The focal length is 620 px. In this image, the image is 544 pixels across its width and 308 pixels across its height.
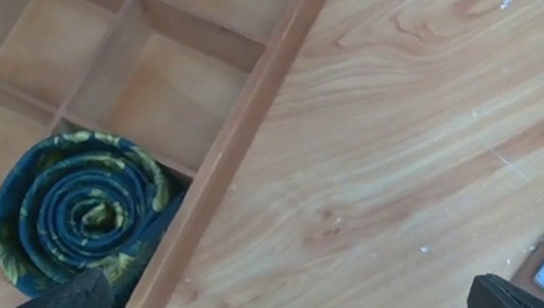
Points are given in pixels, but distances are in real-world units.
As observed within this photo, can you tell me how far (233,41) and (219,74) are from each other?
1.34 inches

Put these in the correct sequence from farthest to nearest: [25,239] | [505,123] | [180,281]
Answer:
[505,123] → [180,281] → [25,239]

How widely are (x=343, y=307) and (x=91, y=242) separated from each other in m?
0.14

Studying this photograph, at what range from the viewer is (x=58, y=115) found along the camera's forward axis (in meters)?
0.33

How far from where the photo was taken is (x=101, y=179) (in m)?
0.32

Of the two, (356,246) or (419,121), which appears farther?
(419,121)

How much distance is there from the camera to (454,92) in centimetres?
37.9

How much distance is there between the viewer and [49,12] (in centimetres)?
40.6

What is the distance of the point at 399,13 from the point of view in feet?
1.31

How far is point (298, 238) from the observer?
0.35 metres

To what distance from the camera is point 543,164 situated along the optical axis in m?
0.36

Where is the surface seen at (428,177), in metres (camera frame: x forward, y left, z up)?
(0.361, -0.091, -0.014)

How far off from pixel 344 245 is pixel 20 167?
0.578 ft

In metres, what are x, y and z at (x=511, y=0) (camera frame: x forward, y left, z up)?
(0.398, -0.153, 0.097)

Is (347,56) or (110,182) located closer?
(110,182)

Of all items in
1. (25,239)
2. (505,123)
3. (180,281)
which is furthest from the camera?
(505,123)

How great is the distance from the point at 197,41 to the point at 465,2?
0.17 metres

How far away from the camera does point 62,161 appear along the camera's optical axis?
32.2cm

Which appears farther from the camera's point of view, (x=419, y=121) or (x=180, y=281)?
(x=419, y=121)

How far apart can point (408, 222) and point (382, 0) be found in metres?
0.14

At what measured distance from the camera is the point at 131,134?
376mm

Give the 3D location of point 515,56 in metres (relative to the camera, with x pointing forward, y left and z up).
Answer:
(0.385, -0.151, 0.060)

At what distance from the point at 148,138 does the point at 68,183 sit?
0.07 m
